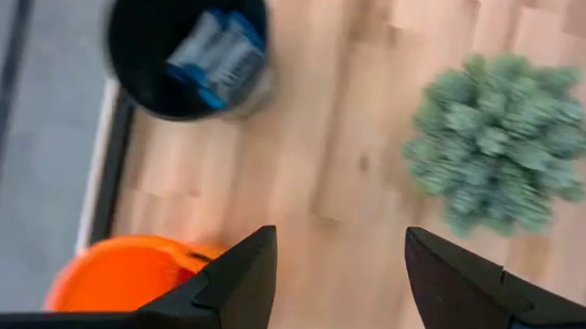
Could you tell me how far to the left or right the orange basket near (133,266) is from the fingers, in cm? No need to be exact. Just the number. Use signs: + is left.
+18
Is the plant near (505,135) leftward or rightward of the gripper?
right
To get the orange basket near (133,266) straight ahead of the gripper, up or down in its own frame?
down
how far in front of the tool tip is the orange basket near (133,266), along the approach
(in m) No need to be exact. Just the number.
0.19
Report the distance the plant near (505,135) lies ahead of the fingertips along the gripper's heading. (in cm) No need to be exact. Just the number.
14
